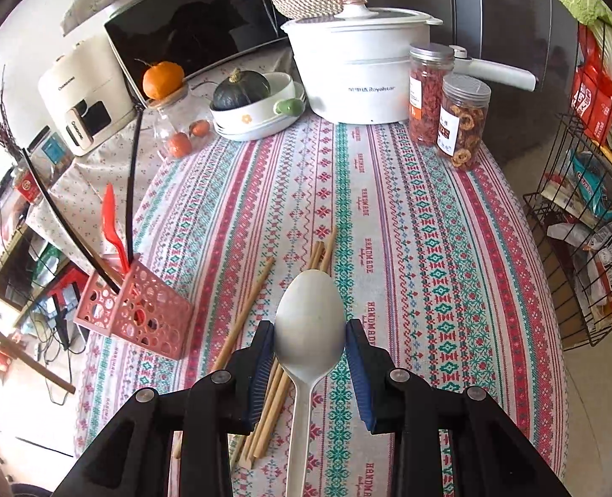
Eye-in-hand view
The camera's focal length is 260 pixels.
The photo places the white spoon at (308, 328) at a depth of 116 millimeters.
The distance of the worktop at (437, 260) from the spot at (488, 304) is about 67 millimeters.
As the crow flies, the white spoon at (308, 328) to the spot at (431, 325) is 139 millimeters.
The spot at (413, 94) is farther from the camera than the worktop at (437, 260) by 47 millimeters.
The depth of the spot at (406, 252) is 244 millimeters.
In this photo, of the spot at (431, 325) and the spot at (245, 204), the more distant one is the spot at (245, 204).
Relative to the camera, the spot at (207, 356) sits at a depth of 228 millimeters.
